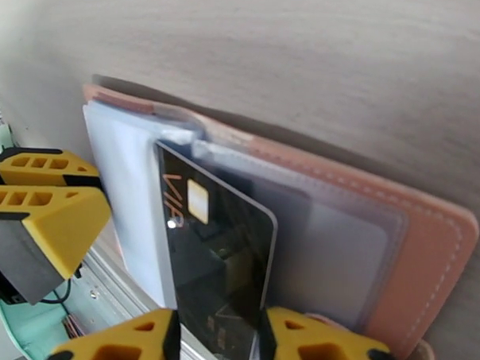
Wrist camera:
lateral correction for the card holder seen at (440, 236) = Right
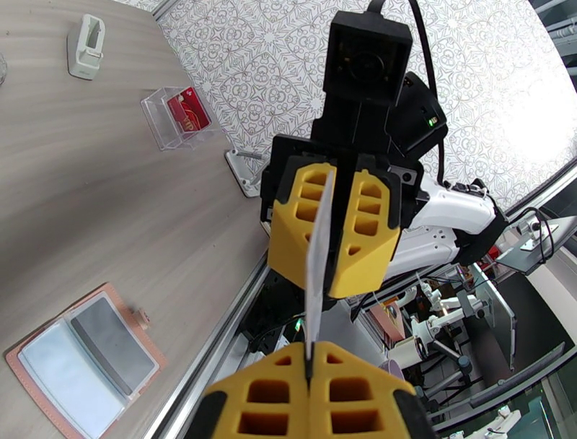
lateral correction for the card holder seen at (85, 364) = Left
